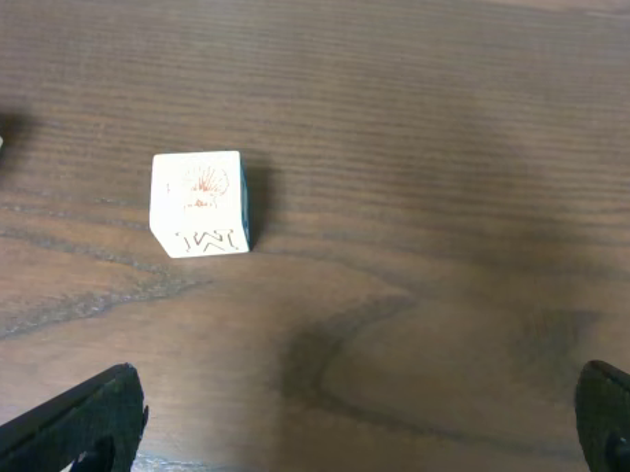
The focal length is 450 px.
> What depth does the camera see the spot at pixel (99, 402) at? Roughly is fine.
approximately 9 centimetres
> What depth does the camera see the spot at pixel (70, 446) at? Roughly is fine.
approximately 8 centimetres
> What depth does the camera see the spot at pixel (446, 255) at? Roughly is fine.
approximately 18 centimetres
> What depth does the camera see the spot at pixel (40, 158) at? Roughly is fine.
approximately 19 centimetres
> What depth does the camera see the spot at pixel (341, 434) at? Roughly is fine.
approximately 15 centimetres
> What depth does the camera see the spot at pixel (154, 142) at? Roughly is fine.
approximately 20 centimetres
